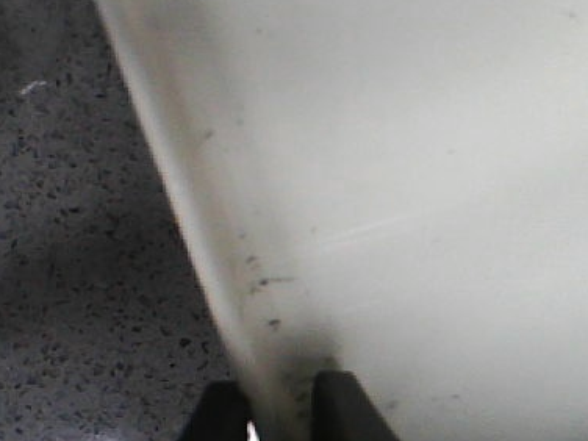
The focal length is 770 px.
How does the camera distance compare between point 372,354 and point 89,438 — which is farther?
point 89,438

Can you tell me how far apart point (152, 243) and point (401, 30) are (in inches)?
4.92

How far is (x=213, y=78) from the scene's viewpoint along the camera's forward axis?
0.135 meters

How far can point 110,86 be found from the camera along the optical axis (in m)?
0.240

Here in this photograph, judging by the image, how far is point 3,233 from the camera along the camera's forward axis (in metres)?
0.233

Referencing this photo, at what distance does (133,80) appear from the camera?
6.17 inches

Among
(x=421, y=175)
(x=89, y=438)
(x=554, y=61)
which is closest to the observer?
(x=421, y=175)

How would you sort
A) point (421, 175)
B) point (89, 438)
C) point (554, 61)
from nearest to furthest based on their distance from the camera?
point (421, 175)
point (554, 61)
point (89, 438)

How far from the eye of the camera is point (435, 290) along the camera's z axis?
0.405 feet

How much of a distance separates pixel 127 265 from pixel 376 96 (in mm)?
135

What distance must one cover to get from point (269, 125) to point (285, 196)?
0.012 metres

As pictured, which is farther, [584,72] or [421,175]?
[584,72]

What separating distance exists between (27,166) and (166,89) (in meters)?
0.106

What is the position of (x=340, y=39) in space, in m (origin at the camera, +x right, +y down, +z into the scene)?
(0.008, -0.031, 0.132)

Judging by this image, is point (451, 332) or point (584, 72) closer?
point (451, 332)

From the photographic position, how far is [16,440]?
23.1 centimetres

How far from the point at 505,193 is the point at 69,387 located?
161 millimetres

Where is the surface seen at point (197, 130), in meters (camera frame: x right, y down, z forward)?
(-0.016, -0.015, 0.132)

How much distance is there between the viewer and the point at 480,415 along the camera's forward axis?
0.128m

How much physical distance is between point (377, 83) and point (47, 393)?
6.24 inches

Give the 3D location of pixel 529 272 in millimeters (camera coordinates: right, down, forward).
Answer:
(37, 8, 123)

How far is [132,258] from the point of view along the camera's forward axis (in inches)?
9.31

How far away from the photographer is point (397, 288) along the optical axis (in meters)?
0.123
